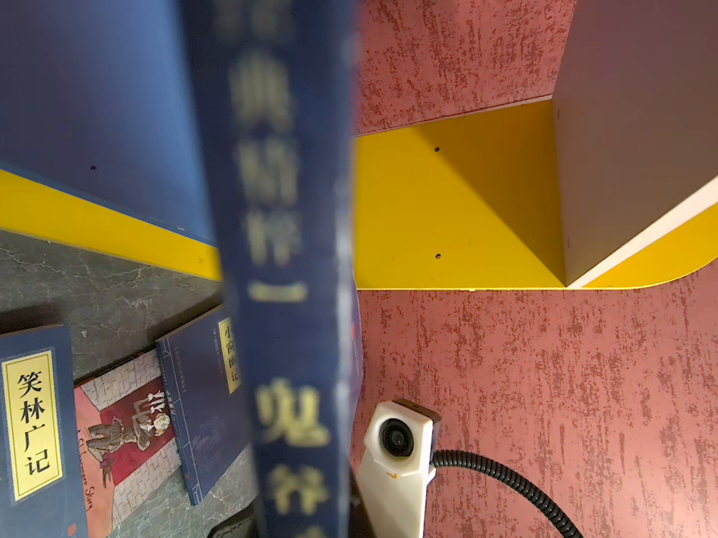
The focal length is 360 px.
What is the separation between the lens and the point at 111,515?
300mm

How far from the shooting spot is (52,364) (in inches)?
9.56

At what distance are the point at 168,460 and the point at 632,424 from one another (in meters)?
0.758

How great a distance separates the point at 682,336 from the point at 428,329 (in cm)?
41.9

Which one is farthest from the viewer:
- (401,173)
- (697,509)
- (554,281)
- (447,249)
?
(697,509)

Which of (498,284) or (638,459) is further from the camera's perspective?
(638,459)

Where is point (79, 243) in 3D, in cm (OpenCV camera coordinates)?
(-23.9, -2.0, 27.7)

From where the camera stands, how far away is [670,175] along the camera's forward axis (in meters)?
0.180

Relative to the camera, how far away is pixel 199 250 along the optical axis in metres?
0.411

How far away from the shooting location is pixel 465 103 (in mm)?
797

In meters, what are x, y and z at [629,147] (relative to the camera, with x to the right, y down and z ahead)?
(0.147, -0.063, 0.222)

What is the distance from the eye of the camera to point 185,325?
38.8cm

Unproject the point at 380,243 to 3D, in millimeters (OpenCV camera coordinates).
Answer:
(24, -31, 471)

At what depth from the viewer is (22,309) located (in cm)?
24.4

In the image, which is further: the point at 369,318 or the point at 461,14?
the point at 369,318

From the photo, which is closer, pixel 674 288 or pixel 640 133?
pixel 640 133

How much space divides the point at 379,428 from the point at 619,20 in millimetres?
262

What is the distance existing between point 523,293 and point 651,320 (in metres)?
0.200

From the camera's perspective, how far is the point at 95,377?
29.2 cm

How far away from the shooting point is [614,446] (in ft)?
2.335

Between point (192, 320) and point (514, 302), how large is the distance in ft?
2.082

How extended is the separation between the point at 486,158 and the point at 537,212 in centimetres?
8.1

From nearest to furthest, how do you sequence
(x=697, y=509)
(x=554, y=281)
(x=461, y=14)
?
(x=554, y=281) → (x=461, y=14) → (x=697, y=509)
